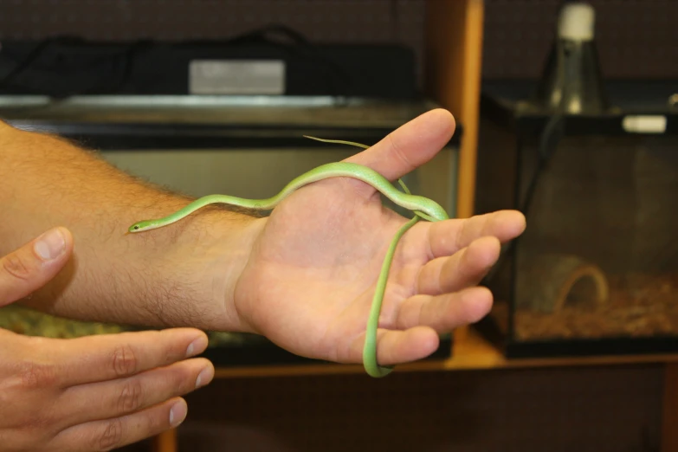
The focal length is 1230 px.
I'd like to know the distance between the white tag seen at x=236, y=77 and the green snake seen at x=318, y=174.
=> 382 mm
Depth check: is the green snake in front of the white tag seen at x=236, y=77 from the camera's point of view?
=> yep
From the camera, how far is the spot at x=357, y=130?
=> 1007 mm
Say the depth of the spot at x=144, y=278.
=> 827 mm
